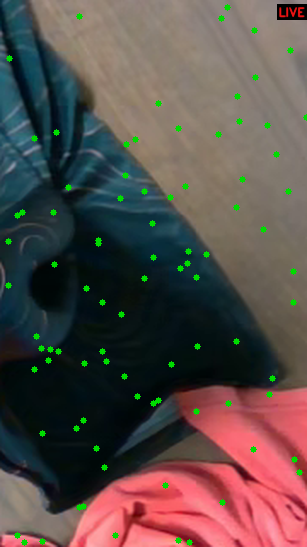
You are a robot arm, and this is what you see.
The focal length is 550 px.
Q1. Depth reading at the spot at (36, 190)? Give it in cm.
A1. roughly 44cm

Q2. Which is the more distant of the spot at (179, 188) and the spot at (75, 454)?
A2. the spot at (179, 188)

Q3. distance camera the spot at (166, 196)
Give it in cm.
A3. roughly 47cm

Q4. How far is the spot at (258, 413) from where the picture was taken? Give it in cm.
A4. roughly 42cm

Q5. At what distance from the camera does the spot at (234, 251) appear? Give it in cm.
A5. roughly 46cm

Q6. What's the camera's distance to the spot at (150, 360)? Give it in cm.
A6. roughly 41cm

